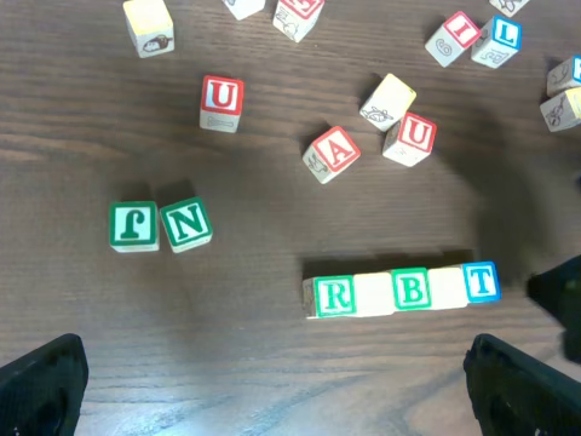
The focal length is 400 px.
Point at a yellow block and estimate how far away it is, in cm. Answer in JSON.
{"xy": [580, 97], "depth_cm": 36.2}
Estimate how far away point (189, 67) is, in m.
0.327
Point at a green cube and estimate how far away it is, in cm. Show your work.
Pixel: (133, 223)
Endpoints: (134, 202), (134, 251)
Size in the image = 251 - 202 = 49 px
True size ~ 3.2 cm
Distance from the camera = focal length * true size / size in the image = 400 * 3.2 / 49 = 26.1 cm
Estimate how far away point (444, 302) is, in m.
0.292
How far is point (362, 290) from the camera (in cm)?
28.1
